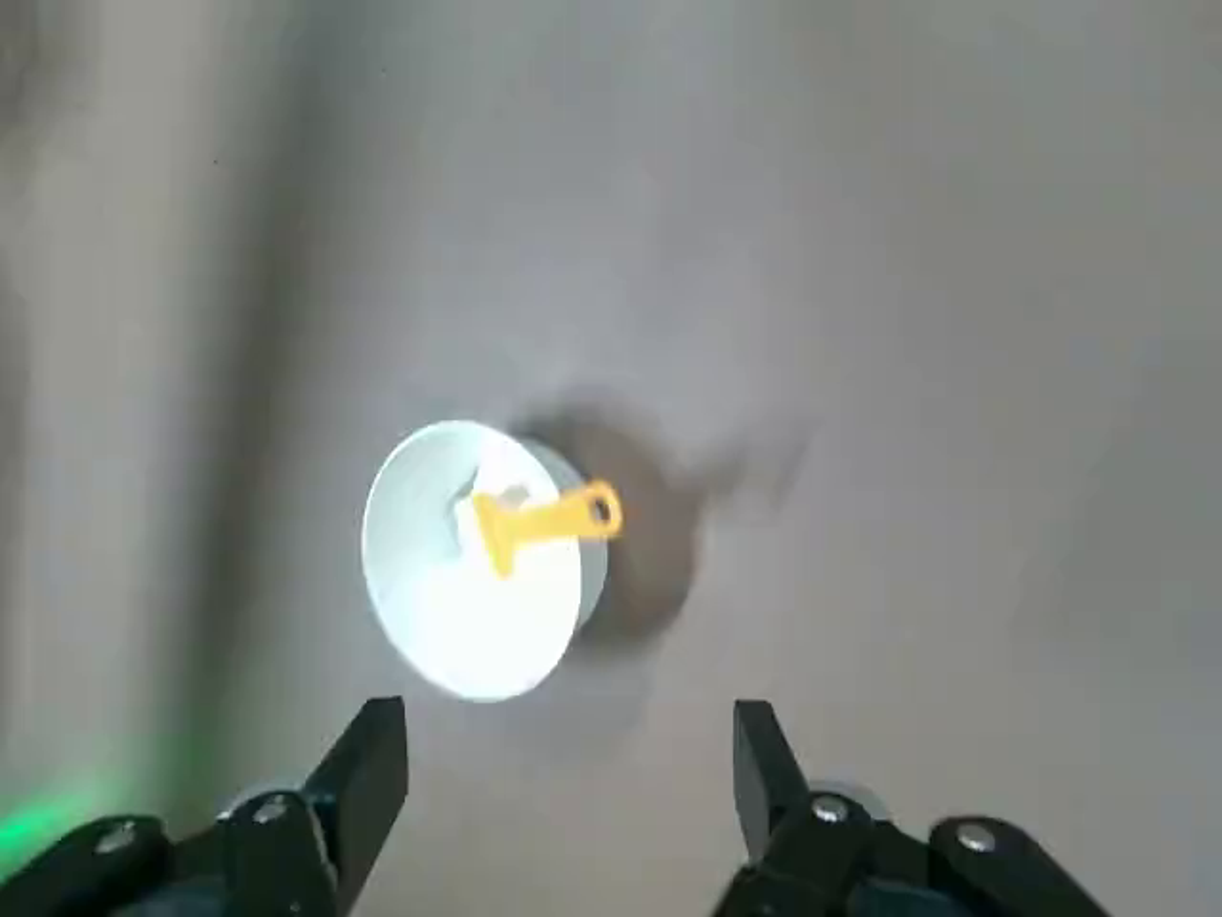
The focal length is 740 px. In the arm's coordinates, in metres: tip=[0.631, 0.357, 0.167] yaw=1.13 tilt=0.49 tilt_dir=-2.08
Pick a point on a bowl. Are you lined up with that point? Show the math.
Bowl: at (476, 564)
Where the gripper would land: (782, 564)
Offset right in the picture: about -0.144 m
Offset up in the picture: about -0.011 m
Picture right, in the arm's axes = (cos(yaw), sin(yaw)) = (cos(1.13), sin(1.13)) = (0.427, 0.904)
Picture up, in the arm's axes = (-sin(yaw), cos(yaw)) = (-0.904, 0.427)
Move = offset right * picture right + offset up * picture up = -0.144 * (0.427, 0.904) + (-0.011) * (-0.904, 0.427) = (-0.052, -0.135) m
Goal = tip + move = (0.631, 0.357) + (-0.052, -0.135) = (0.579, 0.222) m
Length of the move = sqrt((-0.052)^2 + (-0.135)^2) = 0.145 m
Lined up (within 0.02 m)? 0.145 >= 0.02, so no
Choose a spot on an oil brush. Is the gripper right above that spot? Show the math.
Oil brush: at (545, 516)
Where the gripper would land: (782, 564)
Offset right in the picture: about -0.082 m
Offset up in the picture: about 0.021 m
Picture right, in the arm's axes = (cos(yaw), sin(yaw)) = (cos(1.13), sin(1.13)) = (0.427, 0.904)
Picture up, in the arm's axes = (-sin(yaw), cos(yaw)) = (-0.904, 0.427)
Move = offset right * picture right + offset up * picture up = -0.082 * (0.427, 0.904) + 0.021 * (-0.904, 0.427) = (-0.054, -0.065) m
Goal = tip + move = (0.631, 0.357) + (-0.054, -0.065) = (0.577, 0.292) m
Length of the move = sqrt((-0.054)^2 + (-0.065)^2) = 0.085 m
Lined up (within 0.02 m)? 0.085 >= 0.02, so no
